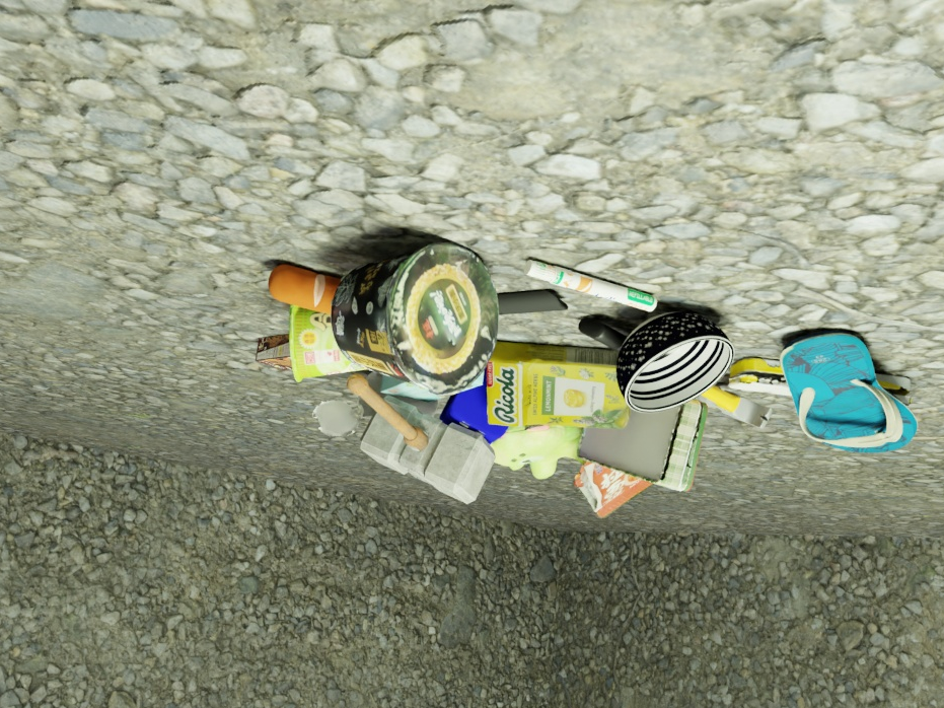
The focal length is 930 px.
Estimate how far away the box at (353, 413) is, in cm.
137.2
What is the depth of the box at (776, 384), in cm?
110.9
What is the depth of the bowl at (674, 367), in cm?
96.3
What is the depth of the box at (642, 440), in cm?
120.0
